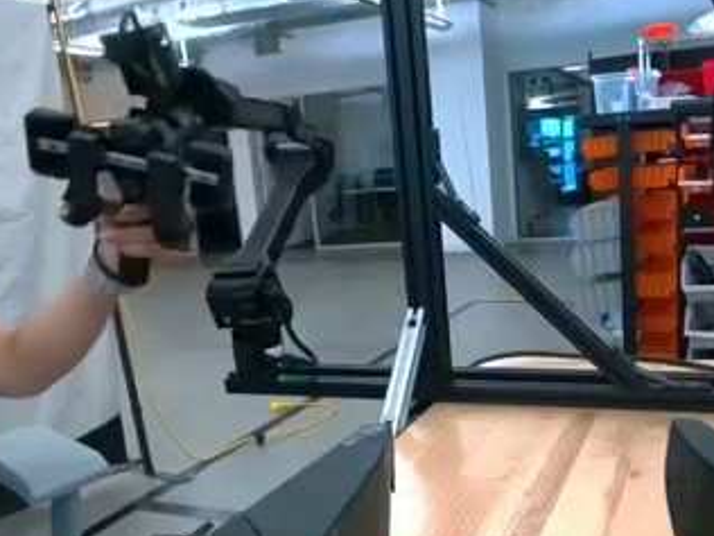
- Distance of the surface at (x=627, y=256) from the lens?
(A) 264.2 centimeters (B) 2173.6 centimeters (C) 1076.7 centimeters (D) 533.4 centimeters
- (A) 264.2 centimeters
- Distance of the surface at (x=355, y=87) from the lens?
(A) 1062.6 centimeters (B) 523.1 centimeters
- (B) 523.1 centimeters
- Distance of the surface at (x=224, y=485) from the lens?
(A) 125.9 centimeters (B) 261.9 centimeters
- (B) 261.9 centimeters
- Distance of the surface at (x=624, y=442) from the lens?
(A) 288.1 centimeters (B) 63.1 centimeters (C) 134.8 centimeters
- (B) 63.1 centimeters
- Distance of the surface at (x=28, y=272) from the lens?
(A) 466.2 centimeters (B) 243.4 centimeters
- (B) 243.4 centimeters
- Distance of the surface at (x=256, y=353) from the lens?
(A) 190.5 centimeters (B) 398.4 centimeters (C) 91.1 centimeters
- (C) 91.1 centimeters
